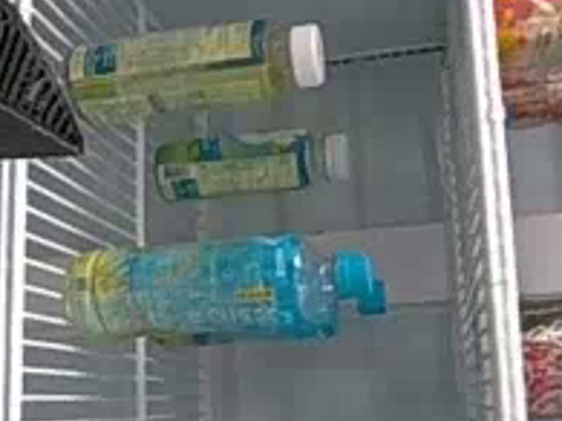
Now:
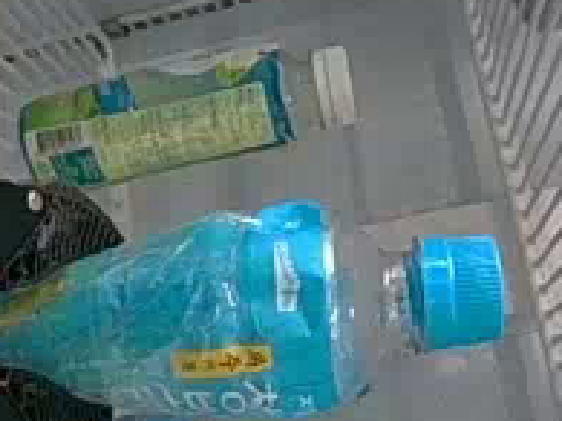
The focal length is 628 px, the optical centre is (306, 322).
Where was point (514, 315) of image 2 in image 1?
[447, 301]
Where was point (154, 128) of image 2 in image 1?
[231, 172]
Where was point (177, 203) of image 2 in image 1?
[238, 199]
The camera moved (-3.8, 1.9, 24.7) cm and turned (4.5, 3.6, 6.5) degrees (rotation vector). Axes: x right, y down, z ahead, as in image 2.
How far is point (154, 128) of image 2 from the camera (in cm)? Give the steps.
Match in image 1: (231, 172)
Lens distortion: small
With the camera's turn undone = (231, 172) rotated by (-4.5, -3.6, -6.5) degrees = (178, 234)
Disparity in y = 234 − 128 = 106 px
Pixels from centre = 234 − 322 = -88 px
Depth = (focal length × move down − pixels from centre × move ahead) ÷ disparity = (628 × 1.9 − (-88) × 24.7) ÷ 106 = (1193.2 − (-2173.6)) ÷ 106 = 3366.8 ÷ 106 = 31.8 cm
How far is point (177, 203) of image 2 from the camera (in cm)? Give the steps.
Match in image 1: (238, 199)
Lens distortion: small
With the camera's turn undone = (238, 199) rotated by (-4.5, -3.6, -6.5) degrees = (188, 259)
Disparity in y = 259 − 203 = 56 px
Pixels from centre = 259 − 322 = -63 px
Depth = (focal length × move down − pixels from centre × move ahead) ÷ disparity = (628 × 1.9 − (-63) × 24.7) ÷ 56 = (1193.2 − (-1556.1)) ÷ 56 = 2749.3 ÷ 56 = 49.1 cm
